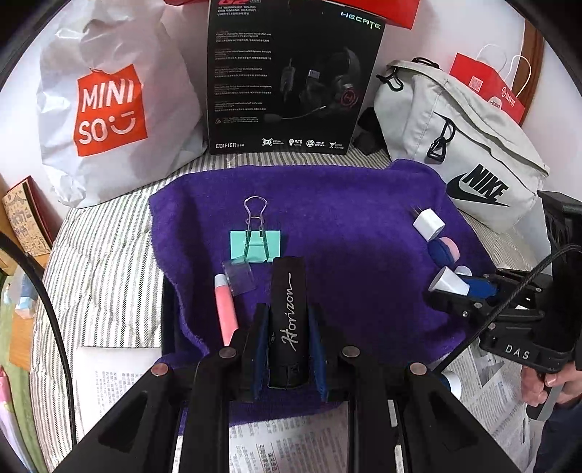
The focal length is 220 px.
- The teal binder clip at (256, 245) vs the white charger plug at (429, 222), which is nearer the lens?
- The closer one is the teal binder clip.
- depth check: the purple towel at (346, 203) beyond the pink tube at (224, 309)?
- yes
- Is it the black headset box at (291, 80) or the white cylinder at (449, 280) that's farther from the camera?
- That's the black headset box.
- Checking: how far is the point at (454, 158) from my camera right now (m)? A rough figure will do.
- Around 0.23 m.
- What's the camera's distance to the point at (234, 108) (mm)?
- Close to 232 mm.
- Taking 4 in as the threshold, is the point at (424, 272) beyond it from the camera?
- yes
